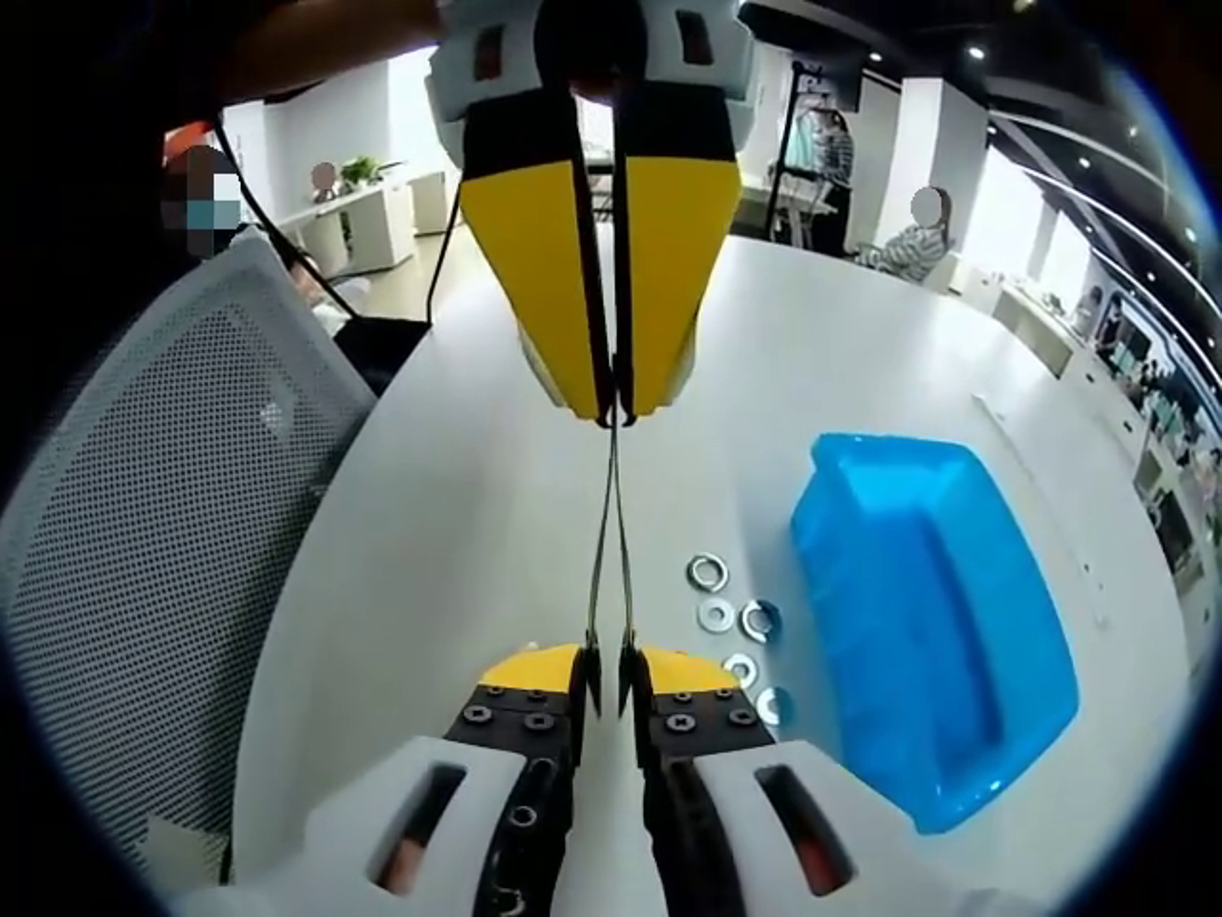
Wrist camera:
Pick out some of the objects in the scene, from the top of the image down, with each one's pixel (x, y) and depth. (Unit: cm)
green potted plant: [358, 172]; 219.2 cm
white desk: [755, 188]; 160.4 cm
white desk: [386, 216]; 231.7 cm
metal washer: [715, 616]; 15.8 cm
metal washer: [758, 619]; 15.5 cm
metal washer: [768, 709]; 12.8 cm

